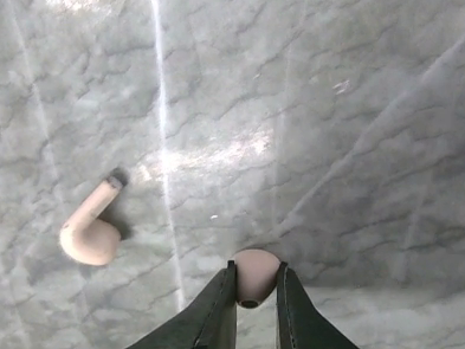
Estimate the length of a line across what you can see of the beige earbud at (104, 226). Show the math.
Real span ≈ 1.7 cm
Edges: (80, 206), (120, 240)
Span in the image = √((120 - 80)² + (240 - 206)²) = 52 px
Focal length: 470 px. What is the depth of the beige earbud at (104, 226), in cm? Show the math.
Depth = focal length · real span / span in the image = 470 · 1.7 / 52 = 15.4 cm
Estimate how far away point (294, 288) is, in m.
0.122
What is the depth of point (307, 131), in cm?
12.5
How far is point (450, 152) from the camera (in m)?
0.119
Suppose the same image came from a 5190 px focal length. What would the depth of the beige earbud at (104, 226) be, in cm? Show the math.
Depth = focal length · real span / span in the image = 5190 · 1.7 / 52 = 169.7 cm
